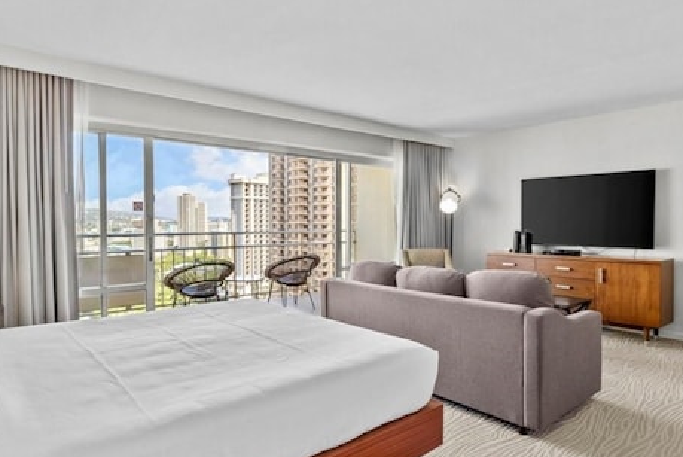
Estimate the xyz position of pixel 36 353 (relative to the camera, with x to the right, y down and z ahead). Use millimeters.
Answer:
(-1300, 536, 1909)

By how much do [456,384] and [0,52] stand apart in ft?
12.1

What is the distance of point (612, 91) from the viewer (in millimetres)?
4028

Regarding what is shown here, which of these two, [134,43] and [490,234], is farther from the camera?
[490,234]

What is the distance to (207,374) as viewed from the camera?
5.47 feet

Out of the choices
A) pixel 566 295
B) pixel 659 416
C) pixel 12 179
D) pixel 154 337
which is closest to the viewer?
pixel 154 337

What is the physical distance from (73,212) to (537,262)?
4463mm

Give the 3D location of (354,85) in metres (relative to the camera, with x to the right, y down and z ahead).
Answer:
(0.12, -1.24, 3.91)

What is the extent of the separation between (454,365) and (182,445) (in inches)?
72.0

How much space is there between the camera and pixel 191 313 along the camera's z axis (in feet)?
8.71

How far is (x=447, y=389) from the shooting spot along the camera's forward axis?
2744mm

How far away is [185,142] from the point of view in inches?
167

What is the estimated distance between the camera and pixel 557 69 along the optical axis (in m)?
3.46

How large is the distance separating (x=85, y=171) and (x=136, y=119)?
0.61 metres

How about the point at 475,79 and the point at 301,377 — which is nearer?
the point at 301,377

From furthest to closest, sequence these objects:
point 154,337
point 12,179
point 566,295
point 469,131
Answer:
point 469,131, point 566,295, point 12,179, point 154,337

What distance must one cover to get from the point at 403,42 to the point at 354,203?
3.26m

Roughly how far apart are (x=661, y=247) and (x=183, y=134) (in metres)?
4.81

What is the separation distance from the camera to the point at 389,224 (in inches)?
243

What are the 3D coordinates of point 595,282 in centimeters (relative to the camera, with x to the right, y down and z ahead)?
(256, 54, 443)

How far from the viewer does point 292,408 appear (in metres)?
1.49

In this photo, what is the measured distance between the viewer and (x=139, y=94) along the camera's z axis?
3868 millimetres

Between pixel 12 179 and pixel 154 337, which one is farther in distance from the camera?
pixel 12 179
